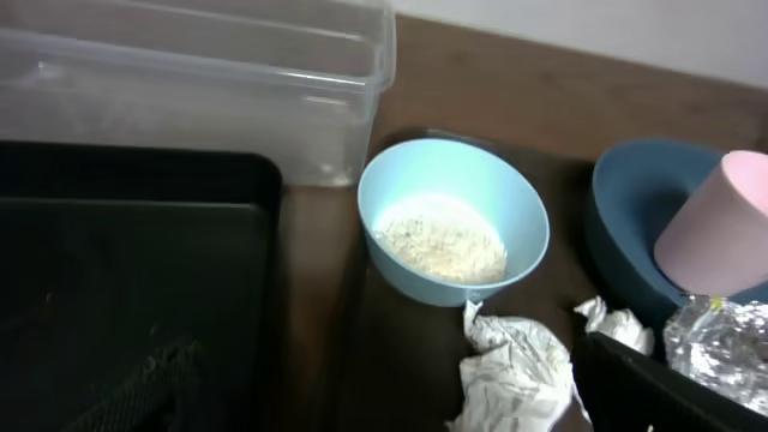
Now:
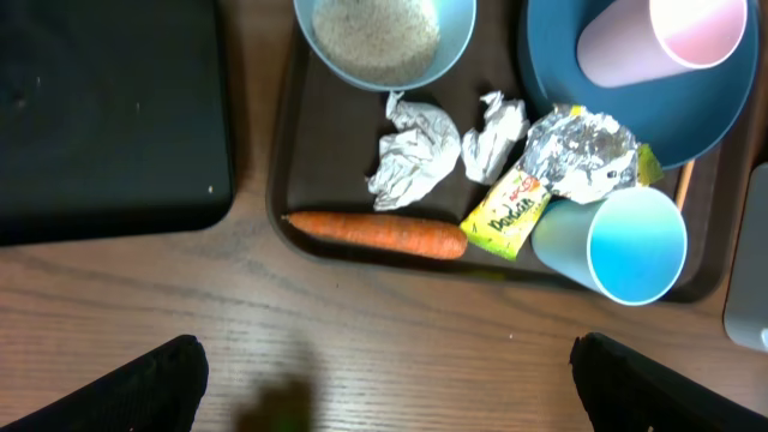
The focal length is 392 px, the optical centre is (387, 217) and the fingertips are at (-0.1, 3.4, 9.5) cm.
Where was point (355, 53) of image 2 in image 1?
[421, 262]
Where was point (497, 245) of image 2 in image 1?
out of view
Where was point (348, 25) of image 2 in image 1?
[410, 240]
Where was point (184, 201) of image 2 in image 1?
out of view
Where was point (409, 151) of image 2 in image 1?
[503, 378]
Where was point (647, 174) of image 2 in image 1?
out of view
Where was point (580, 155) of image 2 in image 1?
[746, 368]
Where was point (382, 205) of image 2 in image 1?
out of view
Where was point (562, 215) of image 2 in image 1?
out of view
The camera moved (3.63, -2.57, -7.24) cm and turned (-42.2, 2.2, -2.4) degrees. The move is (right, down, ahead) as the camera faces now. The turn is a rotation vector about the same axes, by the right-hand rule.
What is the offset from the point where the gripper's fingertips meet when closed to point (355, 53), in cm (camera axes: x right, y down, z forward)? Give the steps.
Same point in image 1: (421, 262)
Lens distortion: small
Without the rotation = (421, 262) rotated by (42.2, -2.2, 2.4) degrees = (416, -62)
Shift in y = -62 - 53 = -115 px
Pixels from centre = -62 - 217 = -279 px
Depth = (focal length * move down - pixels from centre * move ahead) / shift = (392 * (-2.57) - (-279) * (-7.24)) / (-115) = (-1007.44 - 2019.96) / (-115) = -3027.4 / (-115) = 26.3 cm
Right of the camera = (x - centre x) * depth / focal length = (355 - 387) * 26.3 / 392 = -2.1 cm
Down from the camera = (y - centre y) * depth / focal length = (53 - 217) * 26.3 / 392 = -11.0 cm
From the fingertips = (right, down, depth) - fingertips = (-2.1, -11.0, 26.3) - (-0.1, 3.4, 9.5) = (-2.0, -14.4, 16.8) cm
Between the fingers? no
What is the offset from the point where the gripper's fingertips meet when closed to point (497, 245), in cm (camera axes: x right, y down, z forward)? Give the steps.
Same point in image 1: out of view, so can't triangulate
Depth by eye ~ 30.6 cm
Right of the camera = (x - centre x) * depth / focal length = (497 - 387) * 30.6 / 392 = 8.6 cm
Down from the camera = (y - centre y) * depth / focal length = (245 - 217) * 30.6 / 392 = 2.2 cm
From the fingertips = (right, down, depth) - fingertips = (8.6, 2.2, 30.6) - (-0.1, 3.4, 9.5) = (8.7, -1.2, 21.1) cm
Between the fingers? no
